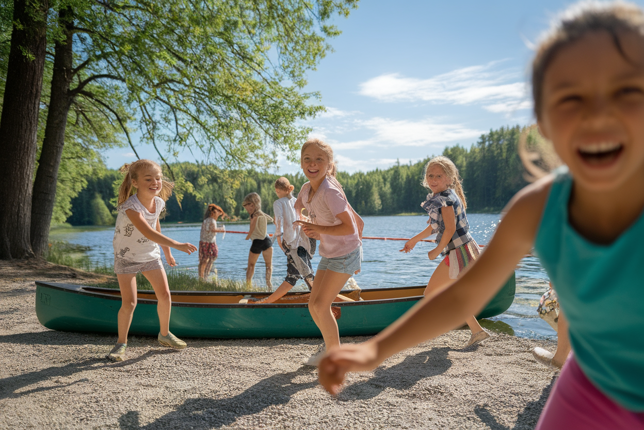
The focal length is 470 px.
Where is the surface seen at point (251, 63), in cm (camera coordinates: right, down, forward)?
(-197, -420, 1308)

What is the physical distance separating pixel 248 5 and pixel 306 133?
12.4 ft

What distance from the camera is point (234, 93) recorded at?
12.7m

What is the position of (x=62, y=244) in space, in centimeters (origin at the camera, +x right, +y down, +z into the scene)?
(-1344, 154, 2436)

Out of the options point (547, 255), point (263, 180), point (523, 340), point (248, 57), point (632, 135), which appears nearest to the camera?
point (632, 135)

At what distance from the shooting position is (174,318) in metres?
5.33

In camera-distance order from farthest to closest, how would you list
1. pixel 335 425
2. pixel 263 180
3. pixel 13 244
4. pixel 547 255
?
pixel 263 180, pixel 13 244, pixel 335 425, pixel 547 255

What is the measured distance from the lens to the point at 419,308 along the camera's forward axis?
50.2 inches

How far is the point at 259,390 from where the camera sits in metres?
3.65

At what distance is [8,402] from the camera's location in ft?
11.2

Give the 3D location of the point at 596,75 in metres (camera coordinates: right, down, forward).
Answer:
(0.58, -0.30, 1.00)

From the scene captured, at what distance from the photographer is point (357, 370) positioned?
3.84 feet

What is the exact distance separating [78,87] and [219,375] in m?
11.4

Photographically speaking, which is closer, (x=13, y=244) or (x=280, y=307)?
(x=280, y=307)

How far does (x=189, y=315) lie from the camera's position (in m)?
5.33

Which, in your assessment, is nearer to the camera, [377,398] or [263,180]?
[377,398]

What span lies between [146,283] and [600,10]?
31.1 ft

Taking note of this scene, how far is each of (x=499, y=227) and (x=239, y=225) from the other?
224 feet

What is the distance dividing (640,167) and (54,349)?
5.39 meters

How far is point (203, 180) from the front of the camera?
14.2 m

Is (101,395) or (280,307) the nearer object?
(101,395)

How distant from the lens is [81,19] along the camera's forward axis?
10.8m

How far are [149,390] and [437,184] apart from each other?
3489 mm
